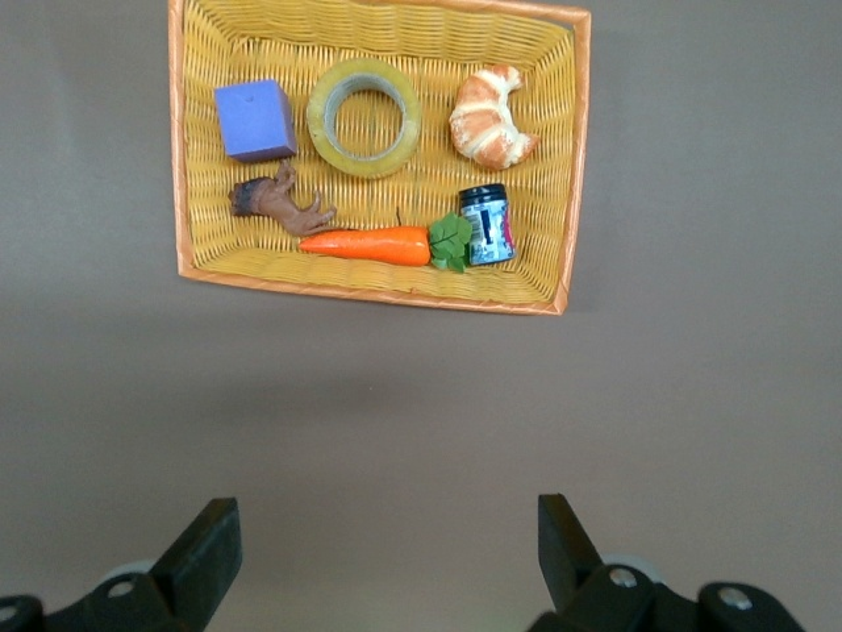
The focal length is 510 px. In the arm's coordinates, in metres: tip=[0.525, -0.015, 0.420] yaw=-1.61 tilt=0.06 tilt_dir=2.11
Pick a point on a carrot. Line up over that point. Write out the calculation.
Carrot: pixel (401, 244)
Going straight down, the gripper lands at: (429, 317)
Error right in the image ≈ -0.026 m
Error up in the image ≈ 0.081 m
Image right, in the arm's axes = (cos(yaw), sin(yaw)) = (cos(-1.61), sin(-1.61)) = (-0.039, -0.999)
Image up, in the arm's axes = (-sin(yaw), cos(yaw)) = (0.999, -0.039)
Move = error right × image right + error up × image up = -0.026 × (-0.039, -0.999) + 0.081 × (0.999, -0.039) = (0.082, 0.023) m
Goal = tip + move = (0.525, -0.015) + (0.082, 0.023) = (0.607, 0.008) m
Length of the move = √(0.082² + 0.023²) = 0.085 m
Lined up before moving (within 0.02 m)? 0.085 ≥ 0.02, so no
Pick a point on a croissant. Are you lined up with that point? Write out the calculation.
Croissant: pixel (487, 137)
Going straight down, the gripper lands at: (429, 317)
Error right in the image ≈ 0.062 m
Error up in the image ≈ 0.186 m
Image right, in the arm's axes = (cos(yaw), sin(yaw)) = (cos(-1.61), sin(-1.61)) = (-0.039, -0.999)
Image up, in the arm's axes = (-sin(yaw), cos(yaw)) = (0.999, -0.039)
Move = error right × image right + error up × image up = 0.062 × (-0.039, -0.999) + 0.186 × (0.999, -0.039) = (0.183, -0.069) m
Goal = tip + move = (0.525, -0.015) + (0.183, -0.069) = (0.708, -0.084) m
Length of the move = √(0.183² + (-0.069)²) = 0.196 m
Lined up (within 0.02 m)? 0.196 ≥ 0.02, so no
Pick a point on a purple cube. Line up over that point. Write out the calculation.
Purple cube: pixel (255, 112)
Going straight down, the gripper lands at: (429, 317)
Error right in the image ≈ -0.160 m
Error up in the image ≈ 0.208 m
Image right, in the arm's axes = (cos(yaw), sin(yaw)) = (cos(-1.61), sin(-1.61)) = (-0.039, -0.999)
Image up, in the arm's axes = (-sin(yaw), cos(yaw)) = (0.999, -0.039)
Move = error right × image right + error up × image up = -0.160 × (-0.039, -0.999) + 0.208 × (0.999, -0.039) = (0.214, 0.152) m
Goal = tip + move = (0.525, -0.015) + (0.214, 0.152) = (0.739, 0.137) m
Length of the move = √(0.214² + 0.152²) = 0.262 m
Lined up before moving (within 0.02 m)? 0.262 ≥ 0.02, so no
